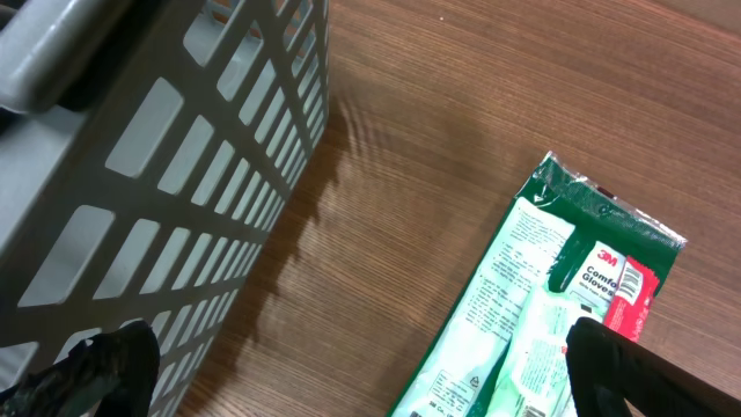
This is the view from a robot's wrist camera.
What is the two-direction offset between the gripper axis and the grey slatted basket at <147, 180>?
Left by 7.3 cm, then up by 2.7 cm.
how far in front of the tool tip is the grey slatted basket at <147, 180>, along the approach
4.3 cm.
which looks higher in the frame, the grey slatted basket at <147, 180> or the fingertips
The grey slatted basket at <147, 180>.
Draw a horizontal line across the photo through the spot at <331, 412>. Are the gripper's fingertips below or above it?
Above.
